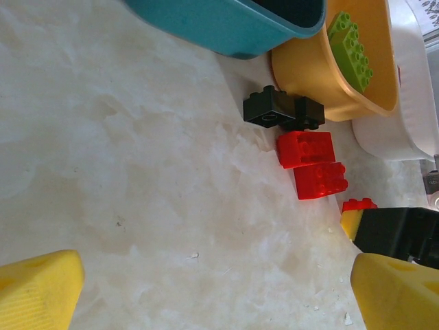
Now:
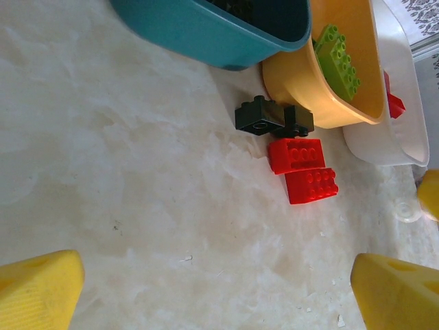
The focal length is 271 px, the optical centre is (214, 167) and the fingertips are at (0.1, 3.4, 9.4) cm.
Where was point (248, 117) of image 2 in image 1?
[257, 108]
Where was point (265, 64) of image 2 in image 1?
[274, 52]
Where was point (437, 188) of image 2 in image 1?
out of view
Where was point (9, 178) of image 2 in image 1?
[5, 171]
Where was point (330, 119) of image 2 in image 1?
[342, 111]
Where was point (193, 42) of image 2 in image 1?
[200, 27]
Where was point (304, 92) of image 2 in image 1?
[316, 82]
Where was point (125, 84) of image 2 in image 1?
[128, 71]
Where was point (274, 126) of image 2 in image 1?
[283, 118]
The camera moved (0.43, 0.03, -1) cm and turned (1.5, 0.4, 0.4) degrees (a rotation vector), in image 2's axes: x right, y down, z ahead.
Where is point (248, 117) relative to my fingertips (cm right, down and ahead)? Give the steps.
In image 1: (257, 108)
Lens distortion: small
Corrected for the turn = (257, 108) rotated by (-1.5, -0.4, -0.4) degrees = (254, 115)
Parallax in x = 254 - 248 = 6 px, too small to triangulate
Estimated depth ≈ 23.4 cm
Right of the camera = (x - centre x) · depth / focal length = (248 - 214) · 23.4 / 271 = 2.9 cm
Down from the camera = (y - centre y) · depth / focal length = (117 - 167) · 23.4 / 271 = -4.3 cm
Offset = (right, down, depth) - fingertips = (2.9, -4.3, 23.4) - (0.1, 3.4, 9.4) = (2.8, -7.7, 14.0) cm
Would the fingertips close on that exact spot? no
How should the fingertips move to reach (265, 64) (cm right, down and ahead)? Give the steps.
In image 1: (274, 52)
Lens distortion: small
Corrected for the turn = (274, 52) rotated by (-1.5, -0.4, -0.4) degrees = (271, 60)
Parallax in x = 271 - 265 = 6 px, too small to triangulate
Estimated depth ≈ 27.2 cm
Right of the camera = (x - centre x) · depth / focal length = (265 - 214) · 27.2 / 271 = 5.1 cm
Down from the camera = (y - centre y) · depth / focal length = (64 - 167) · 27.2 / 271 = -10.3 cm
Offset = (right, down, depth) - fingertips = (5.1, -10.3, 27.2) - (0.1, 3.4, 9.4) = (5.0, -13.7, 17.8) cm
Would the fingertips close on that exact spot? no
